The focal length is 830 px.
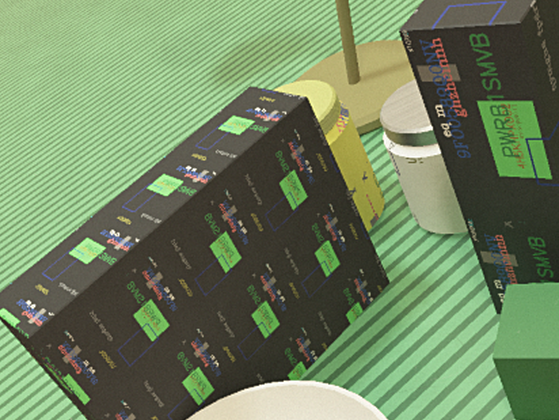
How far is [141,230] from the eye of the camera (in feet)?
1.51

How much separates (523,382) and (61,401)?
36.4 cm

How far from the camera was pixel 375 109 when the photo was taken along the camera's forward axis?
75.2 cm

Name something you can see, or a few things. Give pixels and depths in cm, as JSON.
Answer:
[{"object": "block", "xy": [542, 352], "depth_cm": 42.2}, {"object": "box", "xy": [546, 99], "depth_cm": 40.3}]

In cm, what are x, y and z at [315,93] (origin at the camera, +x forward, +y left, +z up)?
(61.9, -2.7, 8.7)

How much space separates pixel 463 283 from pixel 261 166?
17.1 cm

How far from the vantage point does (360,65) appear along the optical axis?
828 mm

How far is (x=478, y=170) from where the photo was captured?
45.1 cm

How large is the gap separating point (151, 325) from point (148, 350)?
0.01 m

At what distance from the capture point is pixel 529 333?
1.427 ft

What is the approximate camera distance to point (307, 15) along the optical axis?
1.02 metres

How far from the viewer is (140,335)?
467mm

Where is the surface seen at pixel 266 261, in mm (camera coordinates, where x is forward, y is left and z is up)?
(514, 8, -32)

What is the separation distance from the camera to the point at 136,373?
471 millimetres
